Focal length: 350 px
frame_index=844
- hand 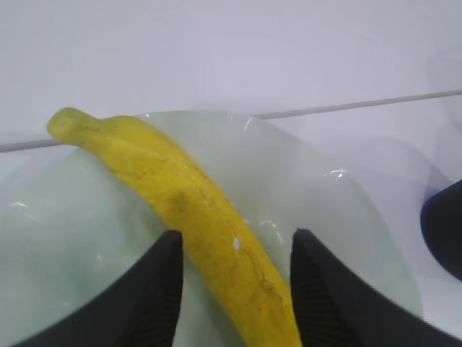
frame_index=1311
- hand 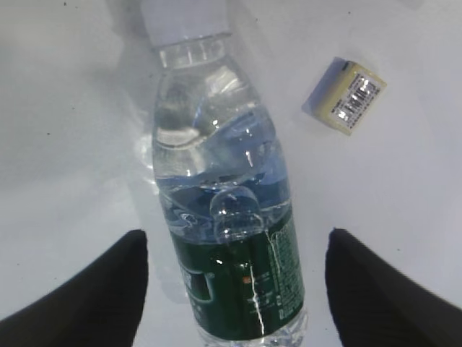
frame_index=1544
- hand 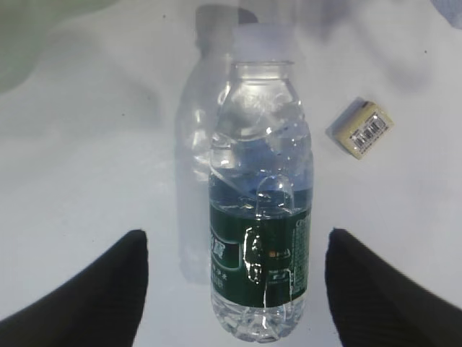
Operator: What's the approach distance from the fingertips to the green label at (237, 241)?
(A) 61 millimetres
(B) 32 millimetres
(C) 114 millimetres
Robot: (A)
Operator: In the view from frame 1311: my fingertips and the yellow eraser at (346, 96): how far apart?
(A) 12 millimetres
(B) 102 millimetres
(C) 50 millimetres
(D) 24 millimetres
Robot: (B)
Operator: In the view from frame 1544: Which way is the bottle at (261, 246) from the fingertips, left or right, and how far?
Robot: Right by 13 millimetres
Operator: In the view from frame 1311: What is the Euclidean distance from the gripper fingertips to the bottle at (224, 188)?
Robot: 29 millimetres
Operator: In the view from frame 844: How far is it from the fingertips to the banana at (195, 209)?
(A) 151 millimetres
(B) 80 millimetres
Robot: (B)
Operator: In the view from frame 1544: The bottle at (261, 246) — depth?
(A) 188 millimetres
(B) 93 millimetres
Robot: (A)
